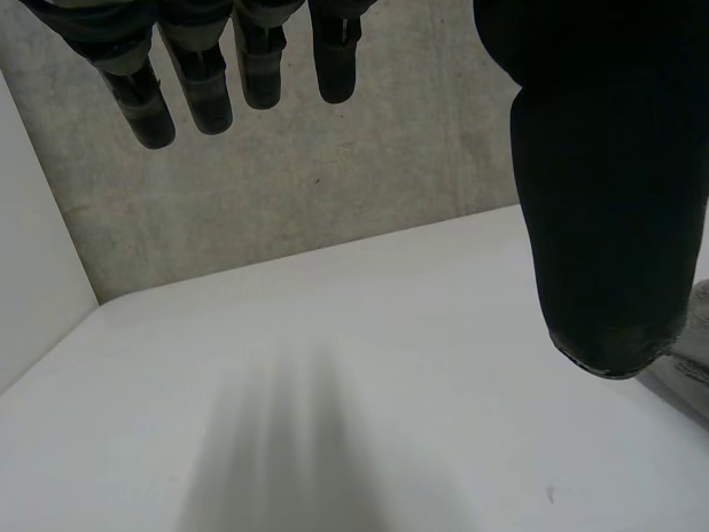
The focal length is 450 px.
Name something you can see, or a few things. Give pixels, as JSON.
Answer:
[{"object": "towel", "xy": [702, 350]}]

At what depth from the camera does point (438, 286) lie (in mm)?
477

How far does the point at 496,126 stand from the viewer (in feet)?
2.196

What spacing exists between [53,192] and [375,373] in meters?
0.548

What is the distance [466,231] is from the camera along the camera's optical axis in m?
0.631

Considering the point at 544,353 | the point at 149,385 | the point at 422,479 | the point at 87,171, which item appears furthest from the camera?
the point at 87,171

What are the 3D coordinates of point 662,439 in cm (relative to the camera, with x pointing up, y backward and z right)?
(-8.9, -22.7, 15.8)

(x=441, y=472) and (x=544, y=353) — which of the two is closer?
(x=441, y=472)

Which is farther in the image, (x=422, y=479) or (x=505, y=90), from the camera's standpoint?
(x=505, y=90)

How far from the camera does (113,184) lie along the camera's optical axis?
0.628 m

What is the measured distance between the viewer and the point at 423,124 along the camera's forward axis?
0.656 metres

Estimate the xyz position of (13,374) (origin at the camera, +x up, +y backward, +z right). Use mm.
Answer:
(-112, -458, -353)

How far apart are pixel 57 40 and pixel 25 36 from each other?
0.036 meters

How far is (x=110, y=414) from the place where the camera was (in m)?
0.357

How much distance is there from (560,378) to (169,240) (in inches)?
21.99

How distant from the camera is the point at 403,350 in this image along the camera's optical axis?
36.6 centimetres

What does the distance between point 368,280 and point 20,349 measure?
0.388 metres

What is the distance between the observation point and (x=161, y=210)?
64.5 centimetres
